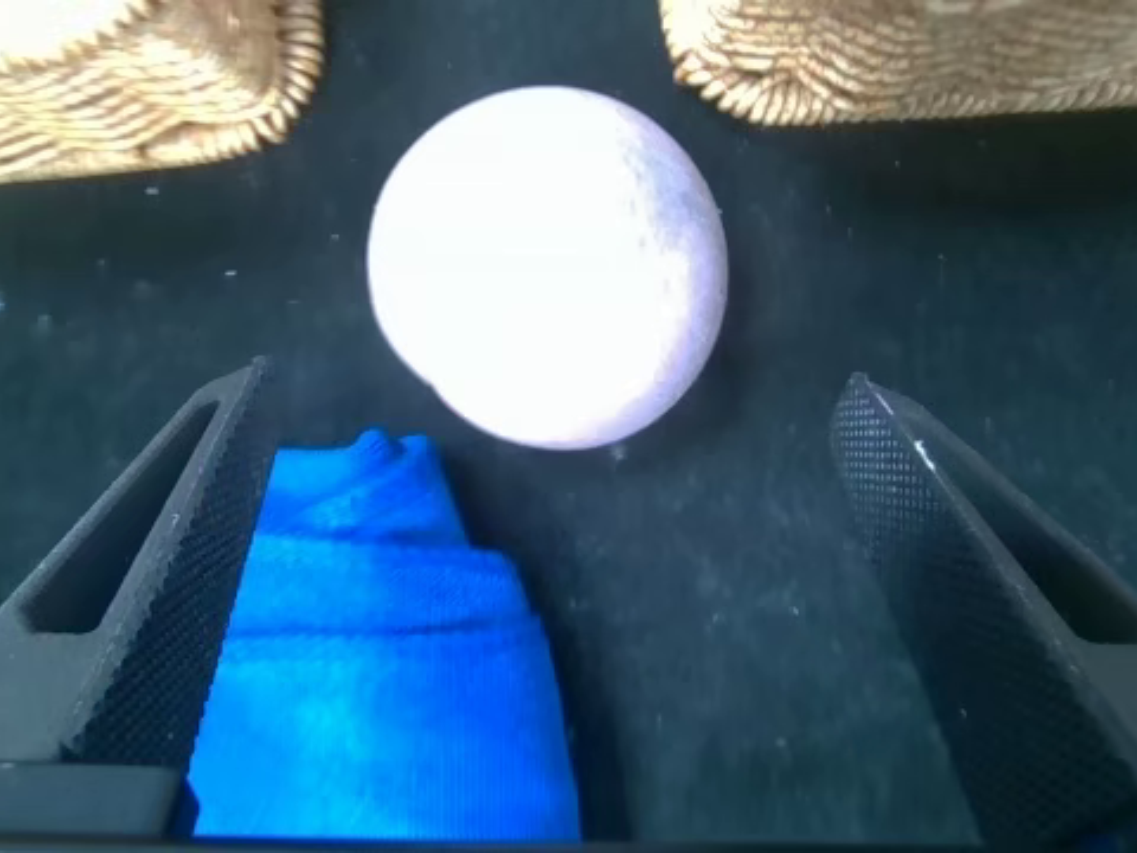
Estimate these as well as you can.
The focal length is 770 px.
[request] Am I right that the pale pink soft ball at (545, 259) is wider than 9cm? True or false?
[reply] False.
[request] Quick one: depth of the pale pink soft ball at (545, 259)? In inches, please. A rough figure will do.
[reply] Around 5in.
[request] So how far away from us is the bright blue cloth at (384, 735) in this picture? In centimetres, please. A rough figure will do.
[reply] Around 15cm.
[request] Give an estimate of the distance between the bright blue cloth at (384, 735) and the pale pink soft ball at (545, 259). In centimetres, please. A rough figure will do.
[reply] Around 9cm.
